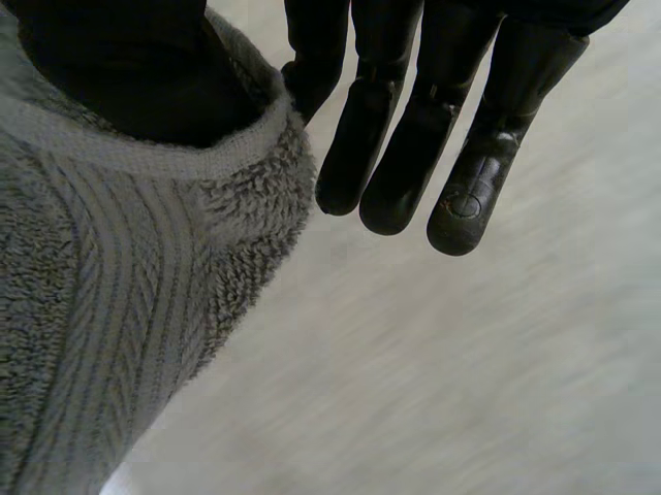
distance camera to the surface at <335, 315> - 414 millimeters
the surface at <538, 215> depth estimate - 386 millimeters
Euclidean distance the surface at <620, 343> to the surface at <335, 315> - 266 millimeters
est. distance the surface at <587, 93> to the surface at <538, 215> - 124 millimeters
depth of the surface at <642, 33> - 376 millimeters
range to the surface at <497, 338> - 389 millimeters
